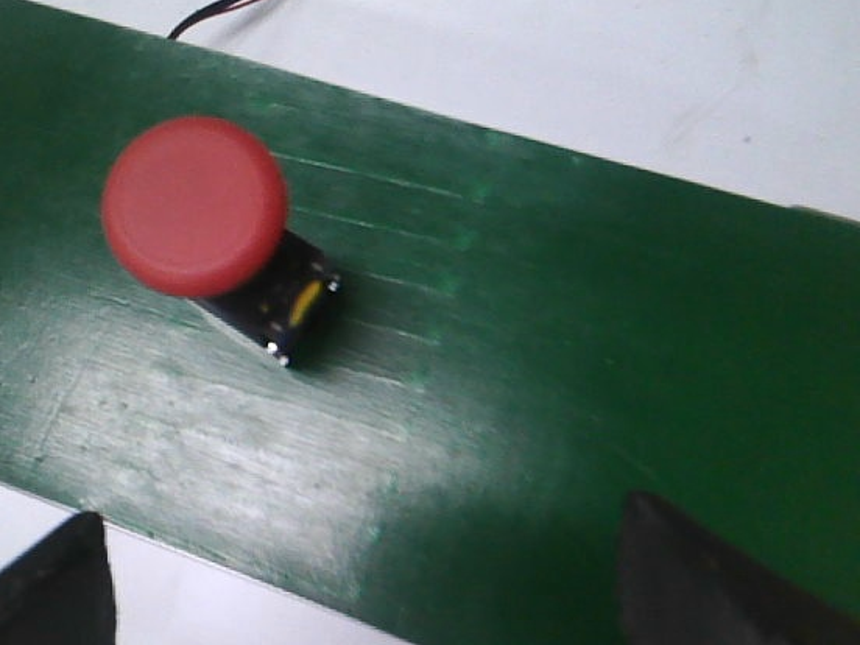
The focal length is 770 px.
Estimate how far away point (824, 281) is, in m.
0.213
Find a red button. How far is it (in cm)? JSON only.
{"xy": [193, 200], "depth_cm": 14.4}
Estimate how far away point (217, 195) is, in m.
0.144
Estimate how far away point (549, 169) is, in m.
0.226
